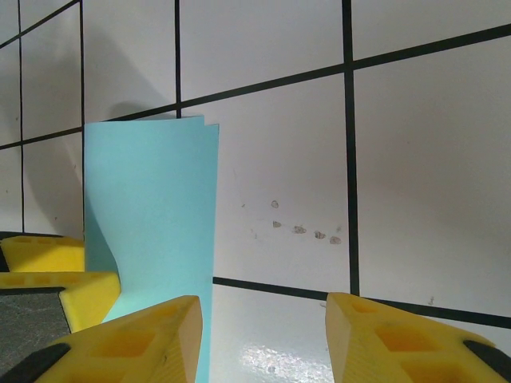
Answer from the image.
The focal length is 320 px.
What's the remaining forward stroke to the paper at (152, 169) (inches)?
4.6
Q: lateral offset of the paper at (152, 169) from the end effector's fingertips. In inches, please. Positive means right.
-2.7
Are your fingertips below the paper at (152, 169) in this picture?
yes
